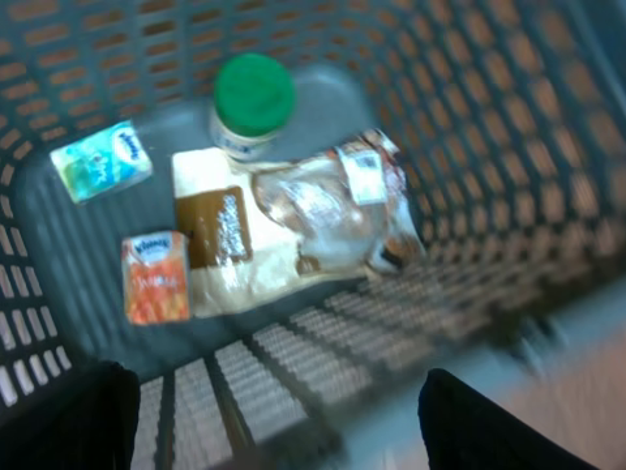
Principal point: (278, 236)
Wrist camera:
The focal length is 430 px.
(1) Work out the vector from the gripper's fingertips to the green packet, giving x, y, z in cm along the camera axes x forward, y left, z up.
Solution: (27.3, 15.1, 9.8)
